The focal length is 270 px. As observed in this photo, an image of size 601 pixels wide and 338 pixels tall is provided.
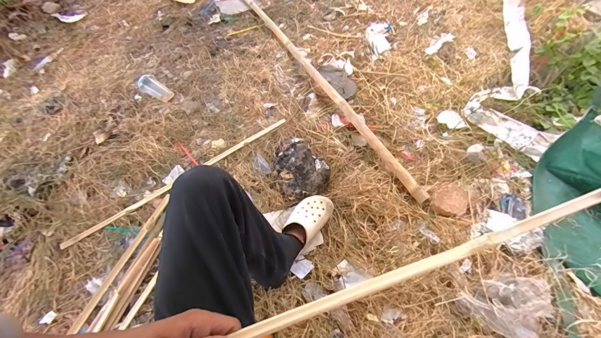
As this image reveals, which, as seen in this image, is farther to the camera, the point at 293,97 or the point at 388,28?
the point at 388,28

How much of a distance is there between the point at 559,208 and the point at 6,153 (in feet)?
5.948

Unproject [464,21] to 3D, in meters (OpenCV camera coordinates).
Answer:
(0.792, -0.712, 1.303)

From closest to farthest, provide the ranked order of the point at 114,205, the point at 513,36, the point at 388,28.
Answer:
the point at 114,205 → the point at 513,36 → the point at 388,28

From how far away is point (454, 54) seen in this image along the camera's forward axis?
3.924 feet

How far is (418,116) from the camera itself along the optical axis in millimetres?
1087

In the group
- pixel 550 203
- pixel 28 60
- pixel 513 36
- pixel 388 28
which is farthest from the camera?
pixel 28 60

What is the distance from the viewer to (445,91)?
111.3cm

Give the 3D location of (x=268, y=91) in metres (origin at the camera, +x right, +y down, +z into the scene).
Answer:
(-0.148, -0.355, 1.231)

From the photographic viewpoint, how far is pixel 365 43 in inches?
52.29

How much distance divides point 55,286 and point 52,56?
5.004 ft

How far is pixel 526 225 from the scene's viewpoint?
323 mm

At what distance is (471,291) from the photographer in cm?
70.2

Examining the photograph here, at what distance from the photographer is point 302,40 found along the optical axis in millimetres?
1437

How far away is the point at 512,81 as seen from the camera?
1.071 metres

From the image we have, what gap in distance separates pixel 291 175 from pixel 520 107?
941mm

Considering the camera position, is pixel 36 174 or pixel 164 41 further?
pixel 164 41

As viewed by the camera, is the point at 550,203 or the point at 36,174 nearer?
the point at 550,203

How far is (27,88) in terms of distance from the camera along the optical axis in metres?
1.531

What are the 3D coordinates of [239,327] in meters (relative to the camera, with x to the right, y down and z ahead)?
(-0.063, 0.165, 0.281)

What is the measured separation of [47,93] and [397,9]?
1.988m

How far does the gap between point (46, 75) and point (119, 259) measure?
1.446m

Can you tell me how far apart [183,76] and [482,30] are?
141.2 cm
